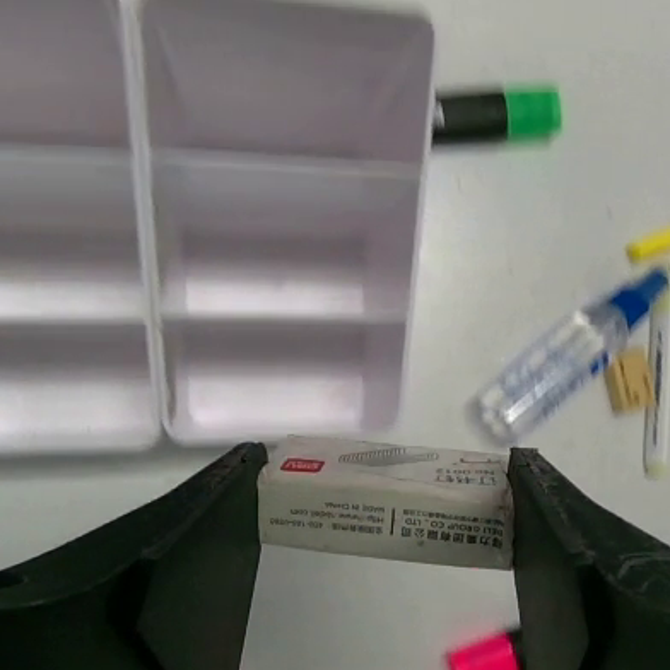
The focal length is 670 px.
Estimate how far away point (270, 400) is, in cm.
33.7
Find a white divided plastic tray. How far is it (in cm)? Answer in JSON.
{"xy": [147, 207], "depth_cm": 22.1}
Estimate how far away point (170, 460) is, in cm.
32.8
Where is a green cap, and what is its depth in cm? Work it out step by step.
Pixel: (532, 106)
Opposite edges: (531, 88), (536, 138)
Apparent span = √((536 - 531)² + (138 - 88)²) = 50 px
True span ≈ 2.5 cm
Distance from the camera = focal length × true span / apparent span = 670 × 2.5 / 50 = 33.5 cm
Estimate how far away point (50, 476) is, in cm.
31.5
